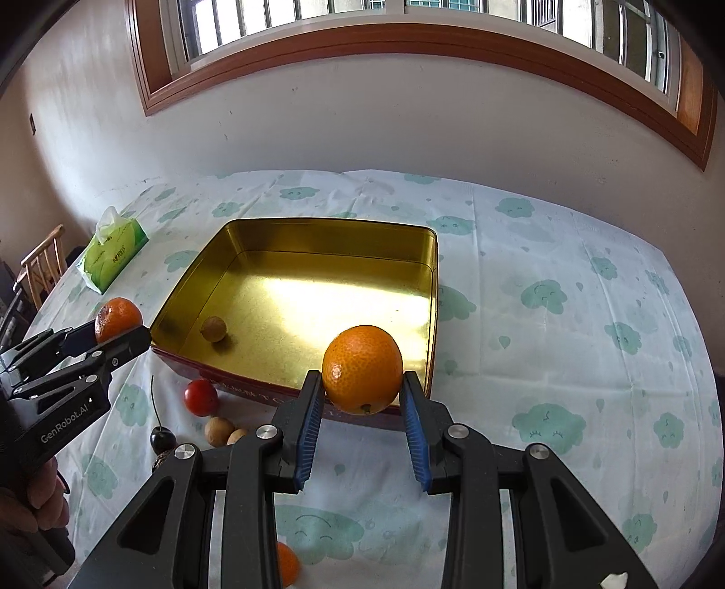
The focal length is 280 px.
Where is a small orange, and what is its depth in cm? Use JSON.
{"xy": [363, 360], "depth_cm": 10.6}
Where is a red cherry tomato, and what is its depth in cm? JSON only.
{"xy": [200, 395], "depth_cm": 18.5}
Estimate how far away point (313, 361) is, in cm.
22.8
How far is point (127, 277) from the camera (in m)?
0.327
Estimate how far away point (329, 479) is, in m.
0.167
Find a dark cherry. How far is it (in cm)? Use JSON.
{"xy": [162, 436], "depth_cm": 16.3}
